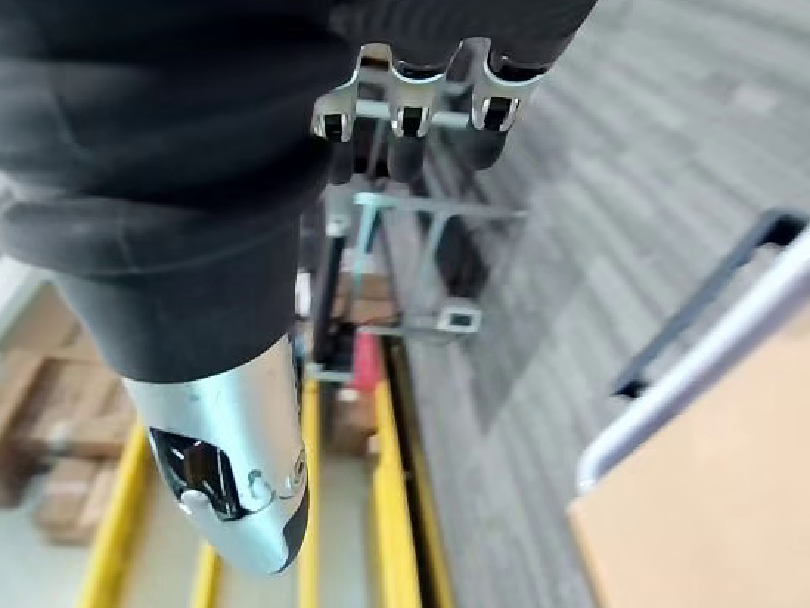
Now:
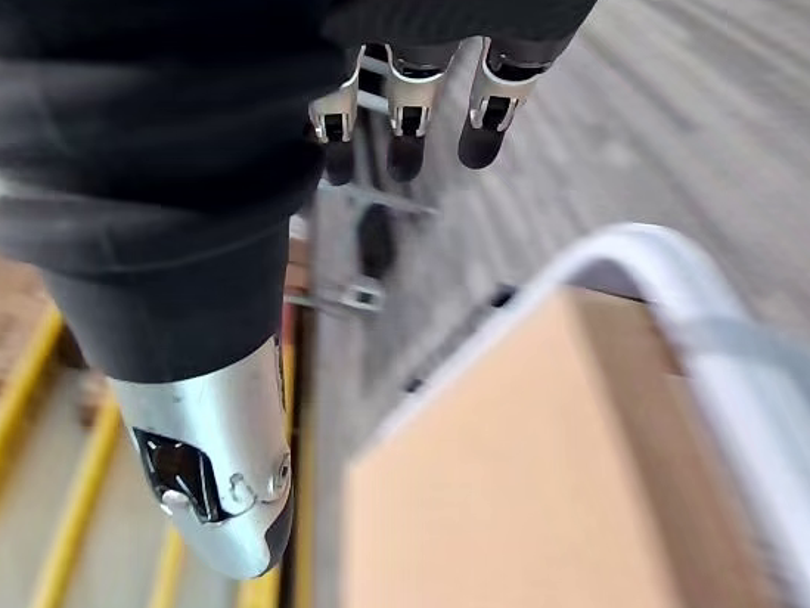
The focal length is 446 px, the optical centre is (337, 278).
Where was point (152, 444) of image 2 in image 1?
on the gripper
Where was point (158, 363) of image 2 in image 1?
on the gripper
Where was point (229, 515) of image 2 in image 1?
on the gripper
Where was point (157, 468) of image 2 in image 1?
on the gripper
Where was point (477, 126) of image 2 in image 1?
on the gripper
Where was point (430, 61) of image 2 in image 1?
on the gripper
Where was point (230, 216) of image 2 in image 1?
on the gripper
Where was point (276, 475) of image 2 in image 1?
on the gripper
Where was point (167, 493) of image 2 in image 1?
on the gripper
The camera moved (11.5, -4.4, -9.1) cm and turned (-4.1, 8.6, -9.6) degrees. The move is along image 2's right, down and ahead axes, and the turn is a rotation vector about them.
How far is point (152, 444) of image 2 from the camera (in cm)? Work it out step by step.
Match in image 1: it moves with the camera, so can't triangulate
Depth ≈ 7.6 cm
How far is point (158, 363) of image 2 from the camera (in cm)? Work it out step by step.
Match in image 1: it moves with the camera, so can't triangulate
Depth ≈ 6.6 cm
